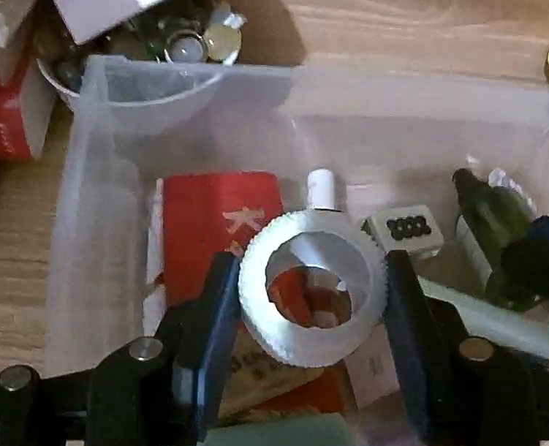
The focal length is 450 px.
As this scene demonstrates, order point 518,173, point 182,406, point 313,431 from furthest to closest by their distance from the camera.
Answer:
point 518,173
point 313,431
point 182,406

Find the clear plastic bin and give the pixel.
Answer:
[183, 81]

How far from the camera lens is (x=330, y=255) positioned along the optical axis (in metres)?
0.115

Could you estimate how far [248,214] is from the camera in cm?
19.5

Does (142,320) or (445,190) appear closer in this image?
(142,320)

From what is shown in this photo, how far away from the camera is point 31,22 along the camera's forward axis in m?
0.172

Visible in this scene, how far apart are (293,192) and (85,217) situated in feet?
0.404

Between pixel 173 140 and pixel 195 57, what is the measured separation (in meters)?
0.042

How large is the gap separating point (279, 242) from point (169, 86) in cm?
9.6

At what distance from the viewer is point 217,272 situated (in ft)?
0.349

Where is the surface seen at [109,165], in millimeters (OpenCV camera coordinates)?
(-70, -22, 179)

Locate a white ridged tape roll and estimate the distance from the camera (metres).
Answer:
(309, 333), 0.103 metres

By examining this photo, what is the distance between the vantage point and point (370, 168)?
0.235 metres

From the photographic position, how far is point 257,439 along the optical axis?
0.122 metres

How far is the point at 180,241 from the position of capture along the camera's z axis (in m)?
0.184

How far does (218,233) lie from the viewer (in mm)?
188

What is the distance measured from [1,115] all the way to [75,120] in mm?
71

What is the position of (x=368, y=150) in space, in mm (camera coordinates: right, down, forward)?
(48, -36, 223)

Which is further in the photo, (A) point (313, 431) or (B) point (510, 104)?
(B) point (510, 104)
